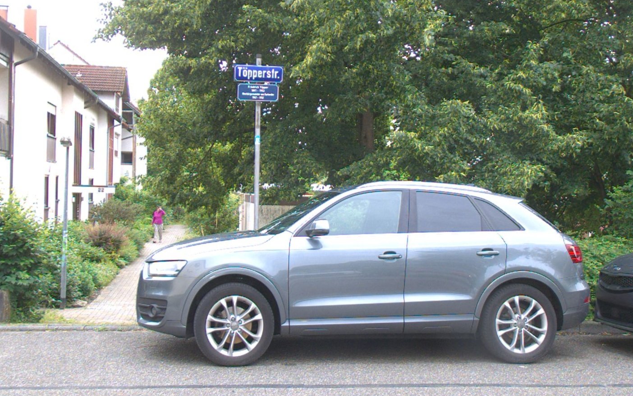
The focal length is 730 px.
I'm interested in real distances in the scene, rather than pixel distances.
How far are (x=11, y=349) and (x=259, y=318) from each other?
8.10 feet

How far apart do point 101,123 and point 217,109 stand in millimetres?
30835

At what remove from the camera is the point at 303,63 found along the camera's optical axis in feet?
33.5

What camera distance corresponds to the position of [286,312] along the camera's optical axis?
626cm

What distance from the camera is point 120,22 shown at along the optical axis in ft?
36.5

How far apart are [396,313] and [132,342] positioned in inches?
109

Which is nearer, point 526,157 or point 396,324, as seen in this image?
point 396,324

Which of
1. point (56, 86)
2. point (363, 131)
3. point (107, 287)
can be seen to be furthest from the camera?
point (56, 86)

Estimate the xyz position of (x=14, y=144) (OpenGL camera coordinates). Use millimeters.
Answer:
(-9536, 1620, -22746)

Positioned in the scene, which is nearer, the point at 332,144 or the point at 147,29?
the point at 147,29

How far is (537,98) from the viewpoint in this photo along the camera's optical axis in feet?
36.0

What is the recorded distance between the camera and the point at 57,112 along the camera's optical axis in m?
30.3

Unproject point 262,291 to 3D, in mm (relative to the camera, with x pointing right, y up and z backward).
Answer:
(-484, -792, -6508)

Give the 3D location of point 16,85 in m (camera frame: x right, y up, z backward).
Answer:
(-9.68, 3.47, -23.21)

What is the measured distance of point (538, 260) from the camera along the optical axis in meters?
6.64

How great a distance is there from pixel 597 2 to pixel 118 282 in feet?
48.3

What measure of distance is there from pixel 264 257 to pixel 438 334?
1.76m

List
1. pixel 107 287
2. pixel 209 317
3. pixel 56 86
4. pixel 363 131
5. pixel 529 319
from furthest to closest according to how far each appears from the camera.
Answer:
pixel 56 86
pixel 107 287
pixel 363 131
pixel 529 319
pixel 209 317

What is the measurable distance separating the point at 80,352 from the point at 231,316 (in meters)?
1.61

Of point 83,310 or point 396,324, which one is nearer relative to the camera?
point 396,324

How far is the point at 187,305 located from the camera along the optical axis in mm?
6173

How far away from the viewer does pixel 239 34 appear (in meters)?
10.4

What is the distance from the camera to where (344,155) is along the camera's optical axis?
498 inches
